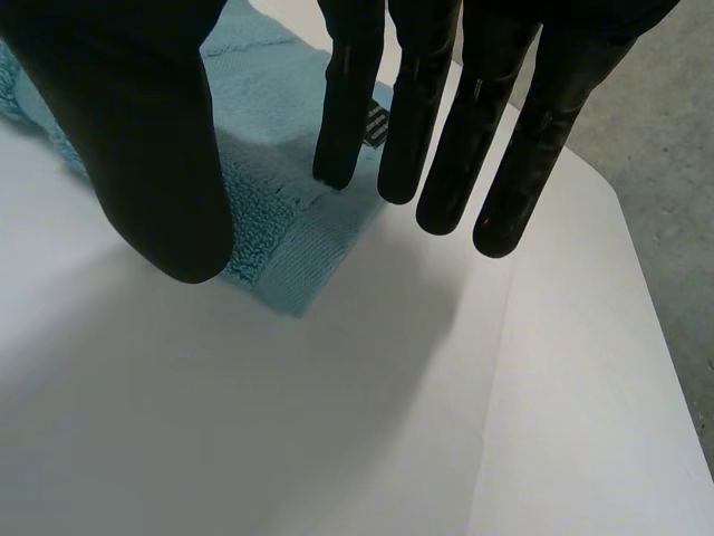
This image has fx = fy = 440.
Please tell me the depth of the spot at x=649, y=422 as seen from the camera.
212 millimeters

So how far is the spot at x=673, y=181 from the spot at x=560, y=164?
185 millimeters

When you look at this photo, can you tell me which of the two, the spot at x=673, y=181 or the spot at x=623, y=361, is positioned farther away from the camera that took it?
The spot at x=673, y=181

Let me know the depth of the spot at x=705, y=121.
517 millimeters

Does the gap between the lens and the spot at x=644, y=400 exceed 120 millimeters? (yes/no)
Yes

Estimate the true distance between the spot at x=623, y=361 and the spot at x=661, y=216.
451 millimeters

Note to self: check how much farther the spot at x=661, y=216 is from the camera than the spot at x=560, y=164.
84 millimeters

